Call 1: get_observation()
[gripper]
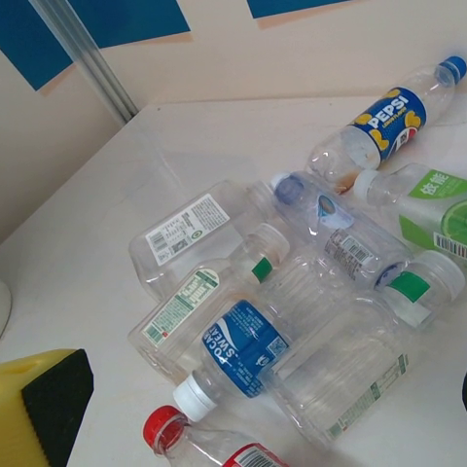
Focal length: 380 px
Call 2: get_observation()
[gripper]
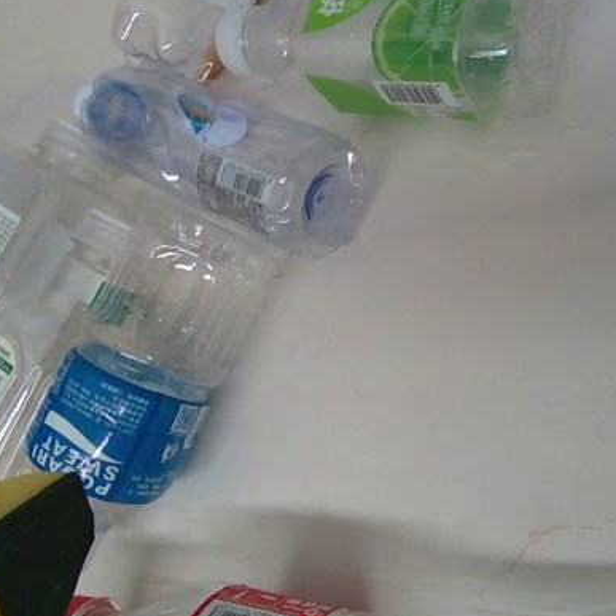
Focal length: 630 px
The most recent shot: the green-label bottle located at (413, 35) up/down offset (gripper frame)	Up by 5.0 centimeters.
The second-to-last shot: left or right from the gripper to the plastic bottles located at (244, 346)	Left.
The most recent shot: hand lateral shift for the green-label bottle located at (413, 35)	Right by 0.7 centimeters.
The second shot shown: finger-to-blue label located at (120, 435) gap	18.2 centimeters.
